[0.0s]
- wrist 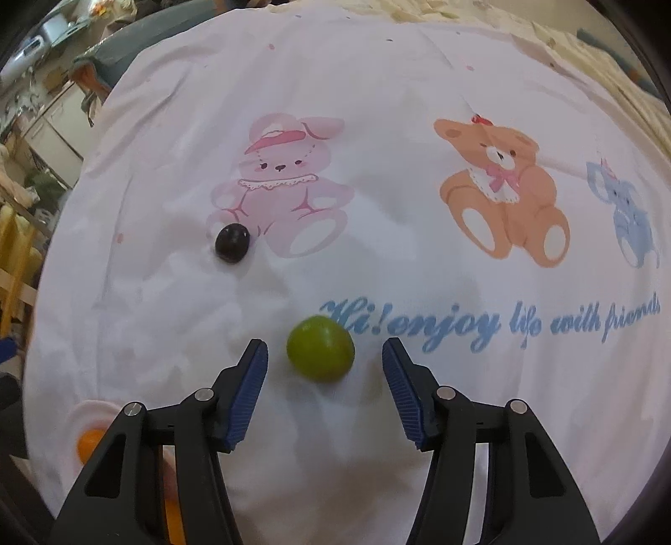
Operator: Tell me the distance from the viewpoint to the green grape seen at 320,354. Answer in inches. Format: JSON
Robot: {"estimate_in": 4.4}
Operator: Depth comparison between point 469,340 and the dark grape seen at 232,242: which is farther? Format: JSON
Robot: {"estimate": "dark grape seen at 232,242"}
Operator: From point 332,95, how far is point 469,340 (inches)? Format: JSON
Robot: {"estimate_in": 9.5}
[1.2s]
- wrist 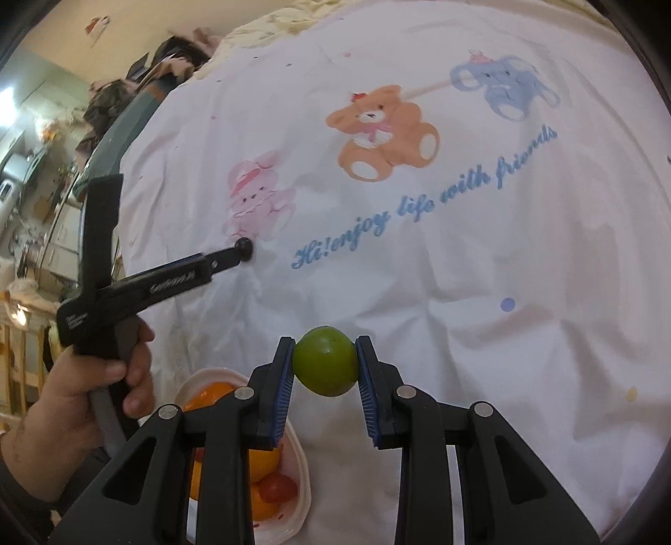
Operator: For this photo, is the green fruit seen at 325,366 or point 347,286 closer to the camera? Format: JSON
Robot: {"estimate": "green fruit seen at 325,366"}
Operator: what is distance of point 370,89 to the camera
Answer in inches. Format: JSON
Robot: {"estimate_in": 9.7}
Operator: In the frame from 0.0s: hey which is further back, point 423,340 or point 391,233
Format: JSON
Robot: {"estimate": "point 391,233"}
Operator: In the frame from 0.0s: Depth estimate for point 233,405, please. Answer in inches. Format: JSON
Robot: {"estimate_in": 2.9}
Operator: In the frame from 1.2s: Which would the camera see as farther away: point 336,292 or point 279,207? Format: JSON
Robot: {"estimate": "point 279,207"}
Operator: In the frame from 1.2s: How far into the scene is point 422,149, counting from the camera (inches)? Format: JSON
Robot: {"estimate_in": 7.9}
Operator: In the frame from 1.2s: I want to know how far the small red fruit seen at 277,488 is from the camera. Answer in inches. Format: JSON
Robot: {"estimate_in": 6.1}
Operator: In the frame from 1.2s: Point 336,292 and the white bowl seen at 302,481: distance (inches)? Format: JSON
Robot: {"estimate_in": 6.3}
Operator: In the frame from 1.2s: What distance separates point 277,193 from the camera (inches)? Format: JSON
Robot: {"estimate_in": 11.0}
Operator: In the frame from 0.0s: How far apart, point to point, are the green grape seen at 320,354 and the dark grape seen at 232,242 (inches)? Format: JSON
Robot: {"estimate_in": 3.7}
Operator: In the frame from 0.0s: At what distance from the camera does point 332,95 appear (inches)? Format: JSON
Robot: {"estimate_in": 8.2}
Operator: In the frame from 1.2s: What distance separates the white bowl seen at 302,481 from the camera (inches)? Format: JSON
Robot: {"estimate_in": 6.2}
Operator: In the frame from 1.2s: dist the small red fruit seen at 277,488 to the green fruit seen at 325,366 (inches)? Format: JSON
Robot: {"estimate_in": 5.7}
